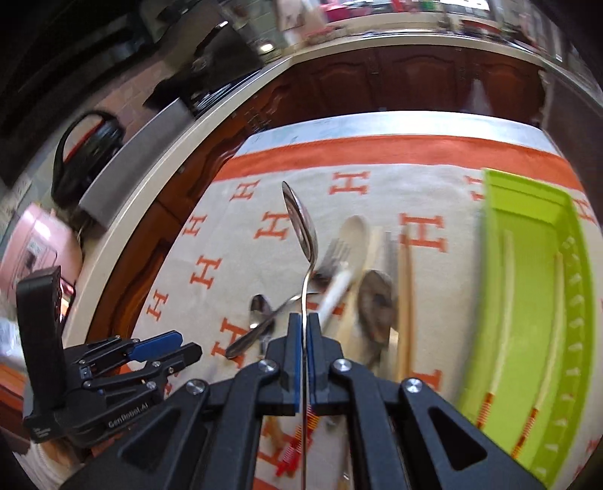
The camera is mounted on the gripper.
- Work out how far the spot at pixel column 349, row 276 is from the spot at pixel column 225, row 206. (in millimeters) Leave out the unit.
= 246
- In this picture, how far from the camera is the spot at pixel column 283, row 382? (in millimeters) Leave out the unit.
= 73
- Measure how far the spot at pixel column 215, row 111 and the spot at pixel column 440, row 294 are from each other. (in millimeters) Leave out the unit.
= 602
